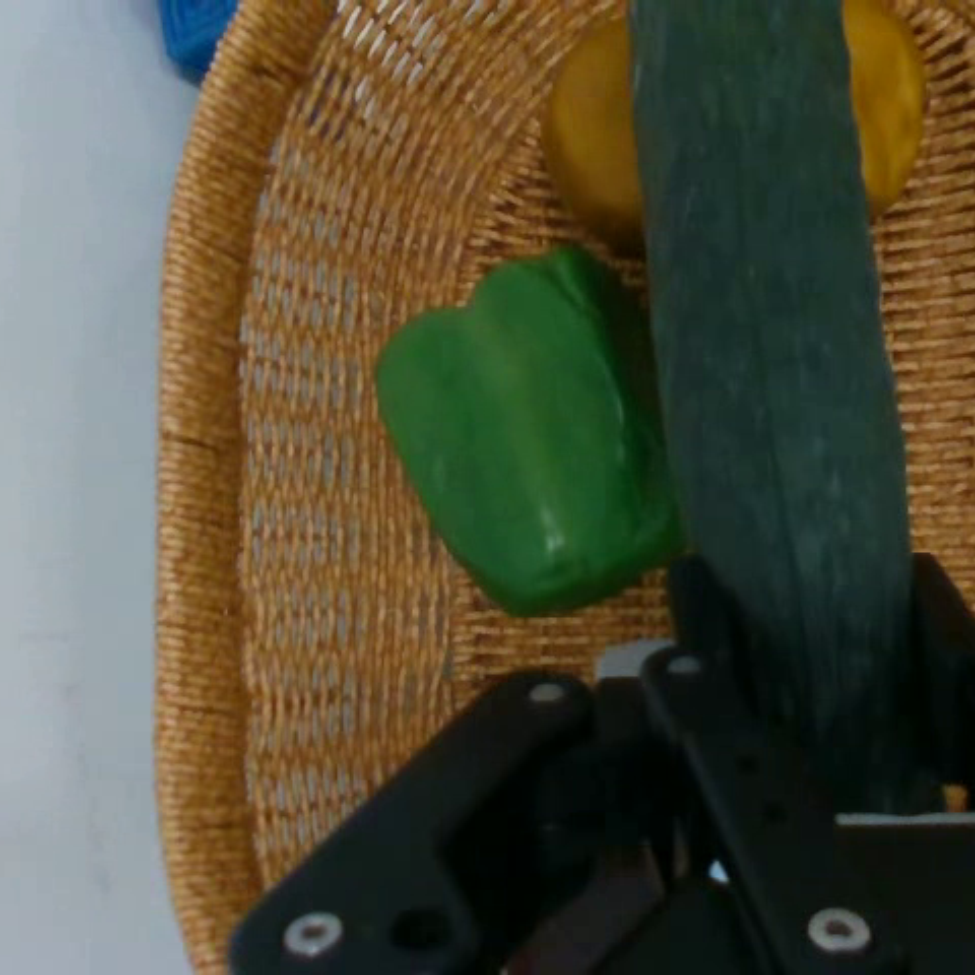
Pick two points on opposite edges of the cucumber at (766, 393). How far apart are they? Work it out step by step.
True span ≈ 3.4 cm
Endpoints: (662, 406), (892, 378)
Apparent span = √((892 - 662)² + (406 - 378)²) = 232 px
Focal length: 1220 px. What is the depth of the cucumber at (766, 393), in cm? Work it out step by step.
Depth = focal length · true span / apparent span = 1220 · 3.4 / 232 = 17.9 cm
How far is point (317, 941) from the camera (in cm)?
10.2
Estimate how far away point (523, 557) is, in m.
0.275
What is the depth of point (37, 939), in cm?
38.9
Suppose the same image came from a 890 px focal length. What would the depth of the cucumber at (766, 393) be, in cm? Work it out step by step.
Depth = focal length · true span / apparent span = 890 · 3.4 / 232 = 13.0 cm
